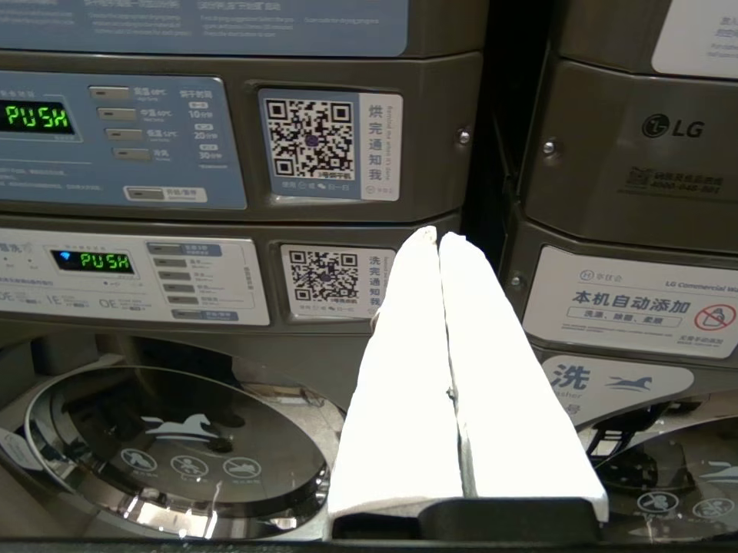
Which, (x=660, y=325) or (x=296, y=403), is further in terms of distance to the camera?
(x=296, y=403)

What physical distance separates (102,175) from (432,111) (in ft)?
0.831

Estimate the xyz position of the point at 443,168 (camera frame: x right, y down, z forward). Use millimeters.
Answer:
(58, -84, 389)

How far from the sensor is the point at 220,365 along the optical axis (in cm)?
57.2

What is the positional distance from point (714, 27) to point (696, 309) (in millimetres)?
238

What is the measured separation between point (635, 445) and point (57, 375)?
2.357ft

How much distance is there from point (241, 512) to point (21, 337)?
1.401ft

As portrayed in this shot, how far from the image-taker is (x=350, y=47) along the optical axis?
0.322m

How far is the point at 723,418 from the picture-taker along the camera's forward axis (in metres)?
0.539

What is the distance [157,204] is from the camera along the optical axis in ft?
1.334

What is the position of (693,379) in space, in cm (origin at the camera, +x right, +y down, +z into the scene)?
(32.1, 10.1, 47.9)

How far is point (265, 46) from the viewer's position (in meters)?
0.323

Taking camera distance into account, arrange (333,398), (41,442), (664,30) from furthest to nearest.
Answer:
(41,442), (333,398), (664,30)

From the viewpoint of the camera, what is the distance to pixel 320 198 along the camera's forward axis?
39.9 cm

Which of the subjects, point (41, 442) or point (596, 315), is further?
point (41, 442)

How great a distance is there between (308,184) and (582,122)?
8.04 inches

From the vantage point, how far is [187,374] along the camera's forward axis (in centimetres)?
58.6

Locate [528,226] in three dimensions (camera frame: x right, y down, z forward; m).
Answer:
(0.135, -0.042, 0.421)

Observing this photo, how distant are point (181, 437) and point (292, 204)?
1.411 ft

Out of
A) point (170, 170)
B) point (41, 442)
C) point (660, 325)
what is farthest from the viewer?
point (41, 442)

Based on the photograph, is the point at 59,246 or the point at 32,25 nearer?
the point at 32,25

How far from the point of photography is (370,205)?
1.315 feet

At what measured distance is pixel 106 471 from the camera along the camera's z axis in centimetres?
76.6
